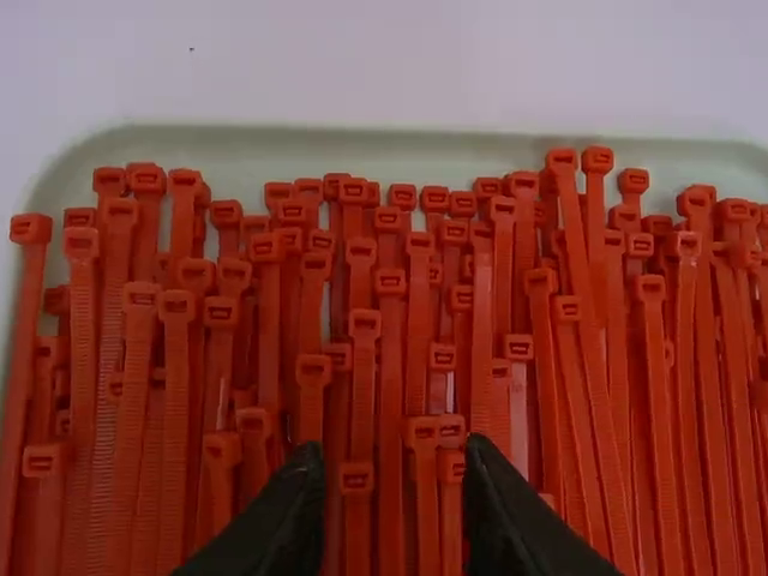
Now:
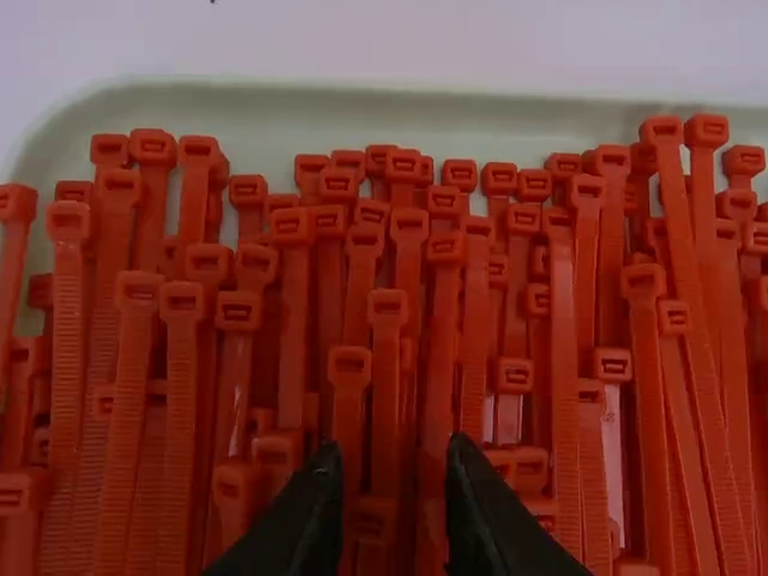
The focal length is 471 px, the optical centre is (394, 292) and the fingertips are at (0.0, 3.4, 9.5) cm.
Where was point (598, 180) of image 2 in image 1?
[511, 201]
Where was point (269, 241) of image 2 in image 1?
[245, 257]
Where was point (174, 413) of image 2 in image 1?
[171, 394]
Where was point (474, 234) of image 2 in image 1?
[416, 246]
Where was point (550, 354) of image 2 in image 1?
[471, 340]
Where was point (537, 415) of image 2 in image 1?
[458, 389]
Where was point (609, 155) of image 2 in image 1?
[520, 180]
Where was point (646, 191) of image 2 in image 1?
[554, 207]
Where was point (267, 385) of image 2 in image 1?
[245, 370]
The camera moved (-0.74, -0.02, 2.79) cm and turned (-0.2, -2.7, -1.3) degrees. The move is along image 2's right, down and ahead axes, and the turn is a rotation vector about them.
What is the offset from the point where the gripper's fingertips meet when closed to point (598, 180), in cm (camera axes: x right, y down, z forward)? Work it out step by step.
Match in image 1: (511, 201)
Lens distortion: small
With the camera's turn undone = (511, 201) rotated by (0.2, 2.7, 1.3) degrees = (537, 201)
Parallax in x = 537 − 598 = -61 px
Pixels from centre = 537 − 394 = 143 px
Depth = (focal length × move right − pixels from centre × move ahead) / parallax = (471 × (-0.74) − 143 × 2.79) / (-61) = (-348.54 − 398.97) / (-61) = -747.51 / (-61) = 12.3 cm
Right of the camera = (x − centre x) × depth / focal length = (598 − 394) × 12.3 / 471 = 5.3 cm
Down from the camera = (y − centre y) × depth / focal length = (180 − 292) × 12.3 / 471 = -2.9 cm
From the fingertips = (right, down, depth) − fingertips = (5.3, -2.9, 12.3) − (0.0, 3.4, 9.5) = (5.3, -6.3, 2.8) cm
Between the fingers? no
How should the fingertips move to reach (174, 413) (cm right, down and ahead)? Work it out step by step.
Match in image 1: (171, 394)
Lens distortion: small
With the camera's turn undone = (171, 394) rotated by (0.2, 2.7, 1.3) degrees = (196, 385)
Parallax in y = 385 − 413 = -28 px
Pixels from centre = 385 − 292 = 93 px
Depth = (focal length × move down − pixels from centre × move ahead) / parallax = (471 × (-0.02) − 93 × 2.79) / (-28) = (-9.42 − 259.47) / (-28) = -268.89 / (-28) = 9.6 cm
Right of the camera = (x − centre x) × depth / focal length = (174 − 394) × 9.6 / 471 = -4.5 cm
Down from the camera = (y − centre y) × depth / focal length = (413 − 292) × 9.6 / 471 = 2.5 cm
From the fingertips = (right, down, depth) − fingertips = (-4.5, 2.5, 9.6) − (0.0, 3.4, 9.5) = (-4.5, -0.9, 0.1) cm
Between the fingers? maybe
